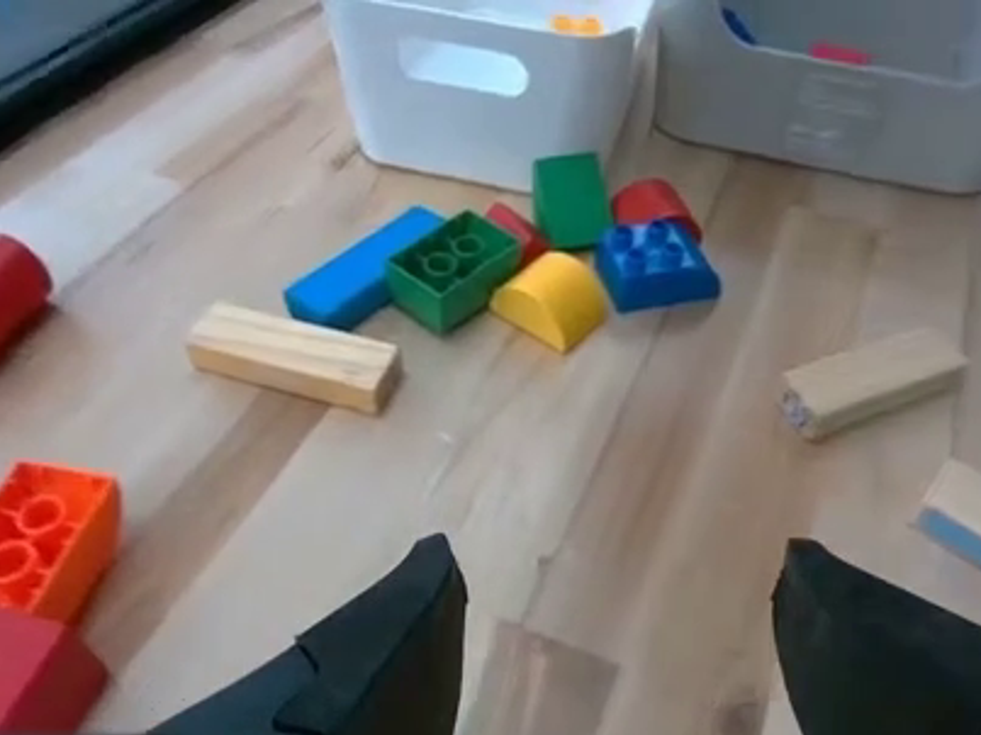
- To close the gap between the orange brick at x=25, y=536 and the tan bar by moving only the orange brick at x=25, y=536, which way should the arm slide it in the image, left or right?
= right
- If a box is put right beside the tan bar on its left-hand side in the picture, is it horizontally closer to the orange brick at x=25, y=536 than the tan bar is?
= yes
